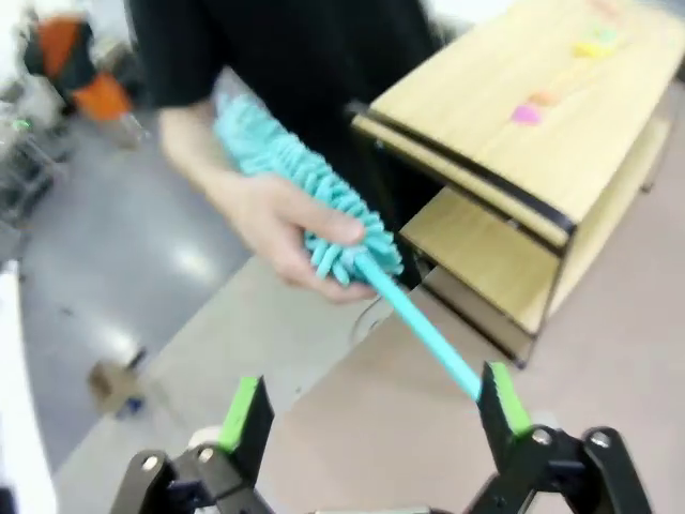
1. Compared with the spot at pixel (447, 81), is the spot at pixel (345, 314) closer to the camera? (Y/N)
N.
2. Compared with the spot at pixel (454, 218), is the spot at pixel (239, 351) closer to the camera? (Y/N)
N.
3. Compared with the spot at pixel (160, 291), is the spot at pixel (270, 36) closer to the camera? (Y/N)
Y.
